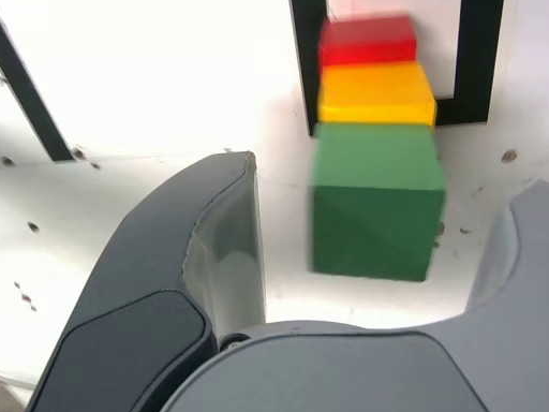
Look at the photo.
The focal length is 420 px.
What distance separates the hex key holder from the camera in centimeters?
not visible
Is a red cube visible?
yes
